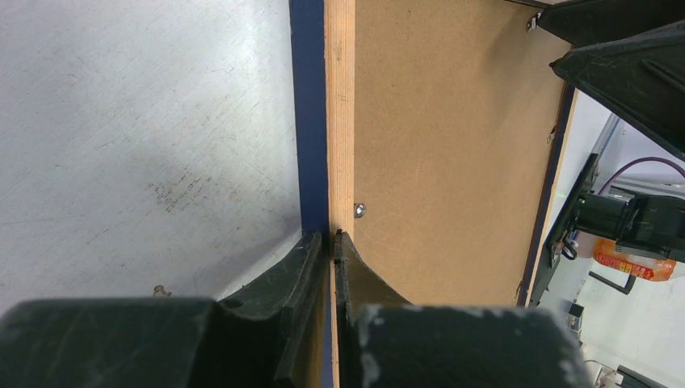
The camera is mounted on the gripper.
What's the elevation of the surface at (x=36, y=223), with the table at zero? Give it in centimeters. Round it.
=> 0 cm
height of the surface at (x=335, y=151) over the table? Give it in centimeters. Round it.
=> 2 cm
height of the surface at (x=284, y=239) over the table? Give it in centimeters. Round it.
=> 0 cm
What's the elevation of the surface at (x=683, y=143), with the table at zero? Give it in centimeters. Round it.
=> 10 cm
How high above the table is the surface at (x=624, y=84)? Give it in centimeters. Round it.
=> 7 cm
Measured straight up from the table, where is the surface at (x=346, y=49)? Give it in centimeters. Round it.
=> 2 cm
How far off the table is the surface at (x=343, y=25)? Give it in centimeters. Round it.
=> 2 cm
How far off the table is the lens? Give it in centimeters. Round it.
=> 12 cm
